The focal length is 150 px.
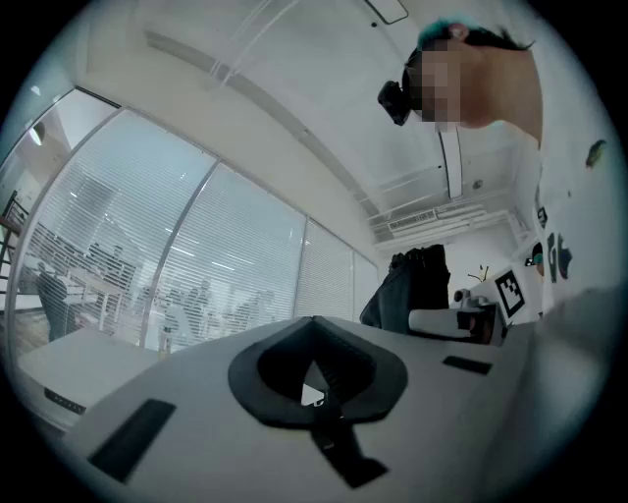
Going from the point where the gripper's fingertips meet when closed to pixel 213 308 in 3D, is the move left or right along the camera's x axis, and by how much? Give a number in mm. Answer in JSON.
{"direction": "left", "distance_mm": 715}

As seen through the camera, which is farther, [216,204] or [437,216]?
[437,216]

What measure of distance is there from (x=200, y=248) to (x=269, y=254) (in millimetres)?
580

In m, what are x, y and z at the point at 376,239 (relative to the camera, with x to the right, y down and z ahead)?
(1.580, -0.313, 3.594)

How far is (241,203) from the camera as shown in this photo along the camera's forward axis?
1.216 m

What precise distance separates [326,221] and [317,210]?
0.208 m

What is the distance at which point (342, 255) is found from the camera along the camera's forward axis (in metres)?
2.235

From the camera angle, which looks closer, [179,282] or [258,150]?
[179,282]

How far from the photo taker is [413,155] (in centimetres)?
195.2

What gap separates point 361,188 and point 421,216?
131.3cm

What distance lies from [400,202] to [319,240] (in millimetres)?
2267

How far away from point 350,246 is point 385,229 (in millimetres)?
1663

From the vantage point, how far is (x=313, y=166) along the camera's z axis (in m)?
2.200

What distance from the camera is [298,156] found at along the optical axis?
6.488 feet

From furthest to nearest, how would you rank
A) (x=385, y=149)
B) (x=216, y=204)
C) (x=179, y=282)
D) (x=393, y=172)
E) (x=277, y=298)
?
(x=393, y=172)
(x=385, y=149)
(x=277, y=298)
(x=216, y=204)
(x=179, y=282)

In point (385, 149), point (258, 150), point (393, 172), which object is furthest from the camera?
point (393, 172)

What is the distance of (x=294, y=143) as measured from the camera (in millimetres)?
1987

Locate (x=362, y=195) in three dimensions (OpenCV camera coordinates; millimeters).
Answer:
(1033, -1188, 2971)

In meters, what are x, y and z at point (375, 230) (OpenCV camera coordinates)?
(1.577, -0.546, 3.638)

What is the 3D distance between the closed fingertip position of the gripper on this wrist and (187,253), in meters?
1.137

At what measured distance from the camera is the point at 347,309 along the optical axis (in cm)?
202.0

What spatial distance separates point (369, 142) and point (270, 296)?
2.535 m

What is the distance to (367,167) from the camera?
232.8cm

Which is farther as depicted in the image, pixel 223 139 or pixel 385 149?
pixel 385 149

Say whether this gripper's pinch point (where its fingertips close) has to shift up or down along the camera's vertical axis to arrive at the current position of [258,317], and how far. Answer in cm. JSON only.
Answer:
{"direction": "down", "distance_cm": 48.9}

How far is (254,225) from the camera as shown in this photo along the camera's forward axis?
1.272m

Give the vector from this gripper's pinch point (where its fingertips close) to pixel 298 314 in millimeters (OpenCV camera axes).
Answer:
(-160, 571, 1277)
